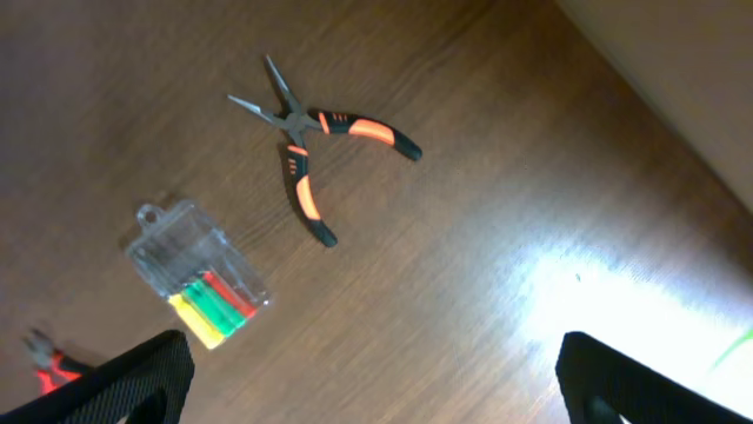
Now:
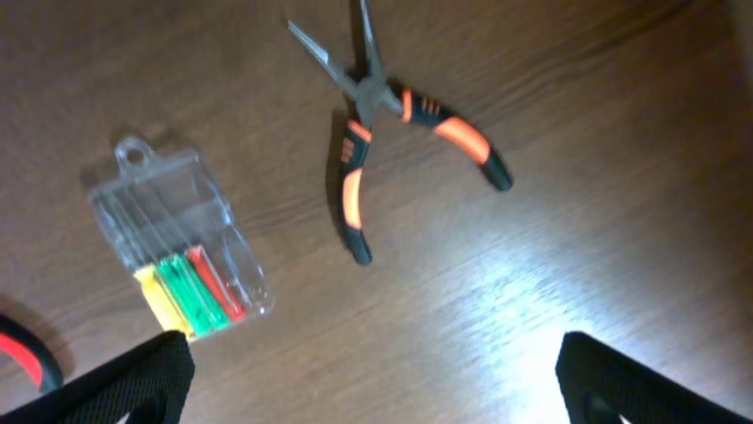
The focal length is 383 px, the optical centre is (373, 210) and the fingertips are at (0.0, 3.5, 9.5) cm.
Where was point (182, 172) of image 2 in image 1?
[185, 218]
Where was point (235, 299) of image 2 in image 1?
[246, 301]
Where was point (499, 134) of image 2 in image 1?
[401, 121]
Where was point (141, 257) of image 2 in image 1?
[171, 287]
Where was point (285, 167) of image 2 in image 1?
[255, 194]
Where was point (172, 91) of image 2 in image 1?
[166, 167]
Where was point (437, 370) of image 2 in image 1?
[424, 321]
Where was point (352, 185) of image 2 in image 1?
[303, 189]
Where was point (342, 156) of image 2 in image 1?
[290, 171]
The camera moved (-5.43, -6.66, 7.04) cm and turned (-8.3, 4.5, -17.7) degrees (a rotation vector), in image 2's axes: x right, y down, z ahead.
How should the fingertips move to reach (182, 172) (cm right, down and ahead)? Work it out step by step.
In image 1: (185, 218)
Lens distortion: small
Corrected for the turn = (185, 218) rotated by (8.3, -4.5, 17.7) degrees = (158, 96)
Shift in y = 96 − 172 = -76 px
Pixels from centre = 96 − 210 = -114 px
Depth = (focal length × move down − pixels from centre × move ahead) ÷ shift = (383 × (-6.66) − (-114) × 7.04) ÷ (-76) = (-2550.78 − (-802.56)) ÷ (-76) = -1748.22 ÷ (-76) = 23.0 cm
Right of the camera = (x − centre x) × depth ÷ focal length = (182 − 373) × 23.0 ÷ 383 = -11.5 cm
Down from the camera = (y − centre y) × depth ÷ focal length = (172 − 210) × 23.0 ÷ 383 = -2.3 cm
Offset = (right, down, depth) − fingertips = (-11.5, -2.3, 23.0) − (0.0, 3.5, 9.5) = (-11.5, -5.8, 13.5) cm
Between the fingers? no
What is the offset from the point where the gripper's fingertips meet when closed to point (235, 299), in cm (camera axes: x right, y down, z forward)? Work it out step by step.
In image 1: (246, 301)
Lens distortion: small
Corrected for the turn = (246, 301) rotated by (8.3, -4.5, 17.7) degrees = (201, 199)
Shift in y = 199 − 299 = -100 px
Pixels from centre = 199 − 210 = -11 px
Depth = (focal length × move down − pixels from centre × move ahead) ÷ shift = (383 × (-6.66) − (-11) × 7.04) ÷ (-100) = (-2550.78 − (-77.44)) ÷ (-100) = -2473.34 ÷ (-100) = 24.7 cm
Right of the camera = (x − centre x) × depth ÷ focal length = (235 − 373) × 24.7 ÷ 383 = -8.9 cm
Down from the camera = (y − centre y) × depth ÷ focal length = (299 − 210) × 24.7 ÷ 383 = 5.7 cm
Offset = (right, down, depth) − fingertips = (-8.9, 5.7, 24.7) − (0.0, 3.5, 9.5) = (-8.9, 2.2, 15.2) cm
Between the fingers? no
